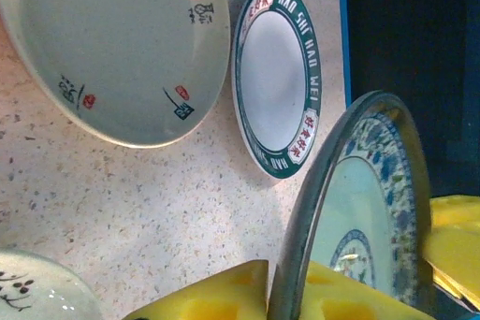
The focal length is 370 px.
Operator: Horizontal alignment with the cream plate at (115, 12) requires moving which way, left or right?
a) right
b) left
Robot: b
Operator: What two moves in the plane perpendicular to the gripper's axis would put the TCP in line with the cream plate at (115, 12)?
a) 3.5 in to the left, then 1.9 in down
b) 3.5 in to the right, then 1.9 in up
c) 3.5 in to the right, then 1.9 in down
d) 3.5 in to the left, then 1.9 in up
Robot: d
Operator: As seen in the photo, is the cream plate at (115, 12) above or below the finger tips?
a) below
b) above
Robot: b
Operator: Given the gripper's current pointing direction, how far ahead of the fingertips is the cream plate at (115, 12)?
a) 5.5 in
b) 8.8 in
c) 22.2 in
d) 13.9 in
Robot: a
